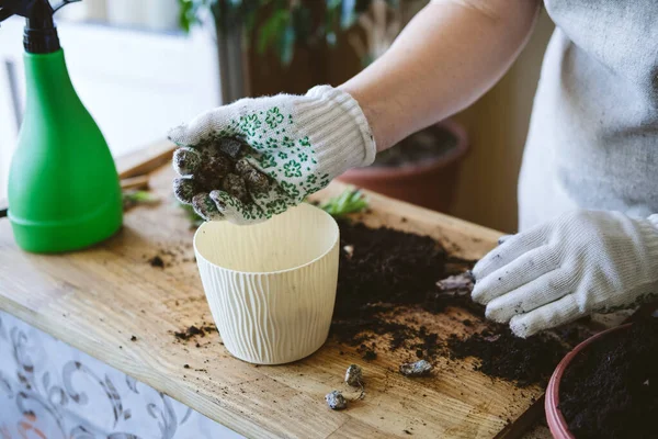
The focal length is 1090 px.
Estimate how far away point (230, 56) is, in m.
2.00
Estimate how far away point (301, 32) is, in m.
1.82
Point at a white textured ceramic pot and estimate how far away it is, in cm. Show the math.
Position in the image: (271, 283)
Endpoints: (263, 363), (278, 215)
Apparent size = √((278 − 263)² + (363 − 215)²) = 149 px
True size ≈ 13.2 cm
Distance from the camera = focal length × true size / apparent size = 1090 × 13.2 / 149 = 96.6 cm
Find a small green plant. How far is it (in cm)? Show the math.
Position in the image: (345, 203)
Endpoints: (320, 207), (365, 198)
Apparent size = √((365 − 320)² + (207 − 198)²) = 46 px
True size ≈ 5.2 cm
Distance from the camera = focal length × true size / apparent size = 1090 × 5.2 / 46 = 123.2 cm
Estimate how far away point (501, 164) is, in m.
2.11
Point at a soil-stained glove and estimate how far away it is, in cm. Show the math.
Position in the image: (268, 152)
Endpoints: (173, 184), (366, 123)
Apparent size = √((366 − 173)² + (184 − 123)²) = 202 px
True size ≈ 17.9 cm
Distance from the camera = focal length × true size / apparent size = 1090 × 17.9 / 202 = 96.6 cm
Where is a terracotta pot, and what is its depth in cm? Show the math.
Position in the image: (417, 176)
Endpoints: (340, 180), (460, 164)
Apparent size = √((460 − 340)² + (180 − 164)²) = 121 px
True size ≈ 20.3 cm
Distance from the camera = focal length × true size / apparent size = 1090 × 20.3 / 121 = 182.9 cm
